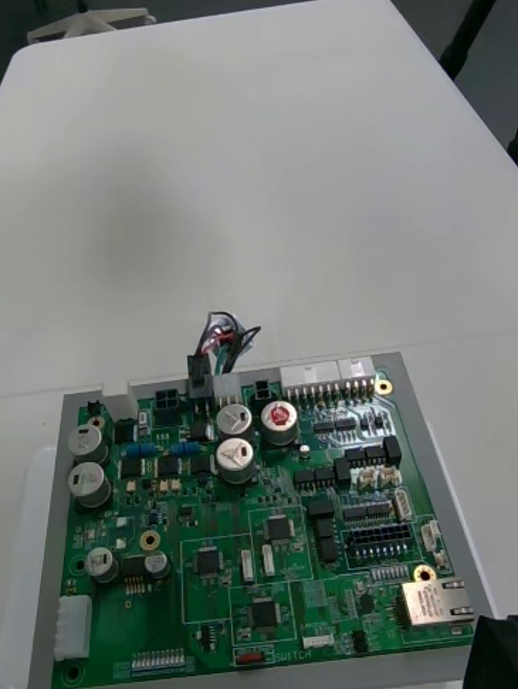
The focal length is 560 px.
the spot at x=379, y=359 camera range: 0.316 m.
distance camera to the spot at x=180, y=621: 0.232 m.
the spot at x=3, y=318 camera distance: 0.575 m.
